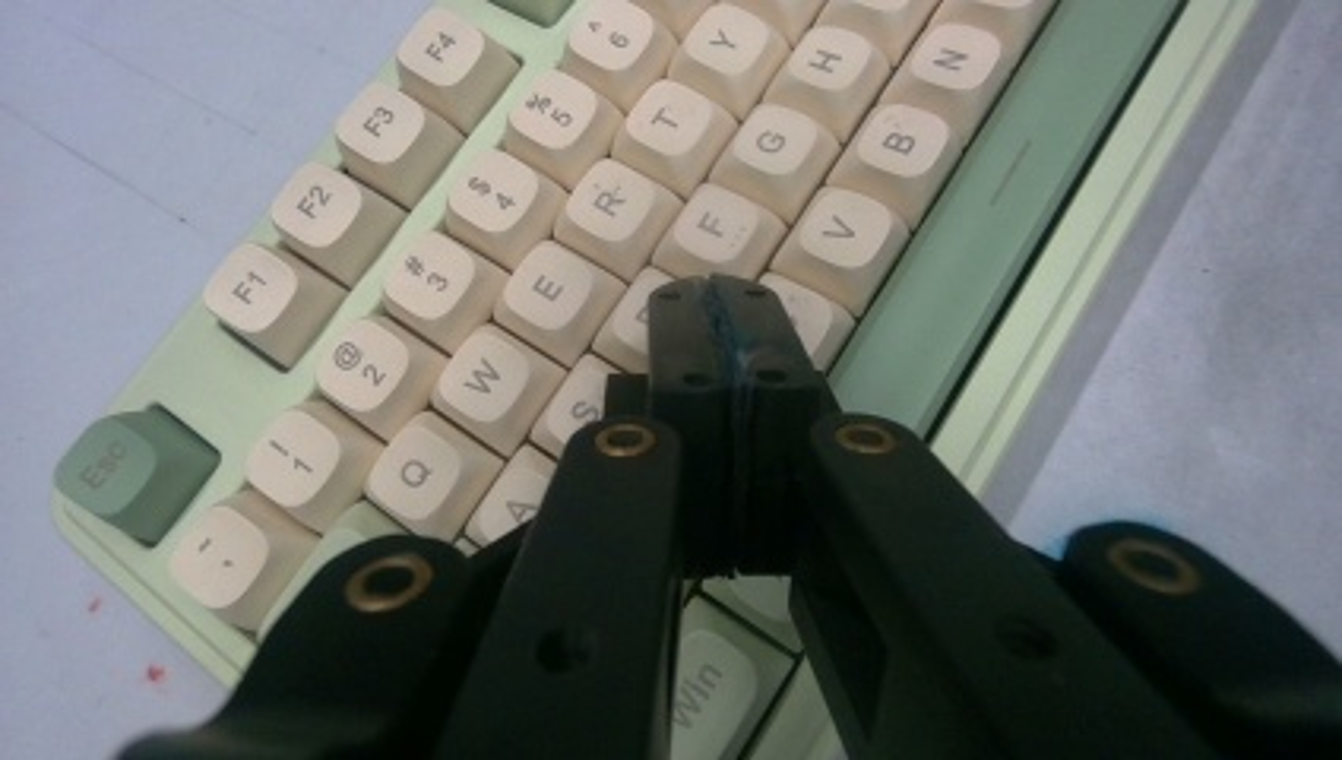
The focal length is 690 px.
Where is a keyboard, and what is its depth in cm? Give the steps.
Pixel: (476, 239)
Edge pixels: (119, 398), (1188, 119)
Size in the image = √((1188 - 119)² + (398 - 119)²) = 1105 px
Actual size ≈ 20.1 cm
Depth = focal length · actual size / size in the image = 690 · 20.1 / 1105 = 12.6 cm
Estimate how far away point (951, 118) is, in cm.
11.7
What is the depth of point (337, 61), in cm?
18.8
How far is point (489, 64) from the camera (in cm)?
13.2
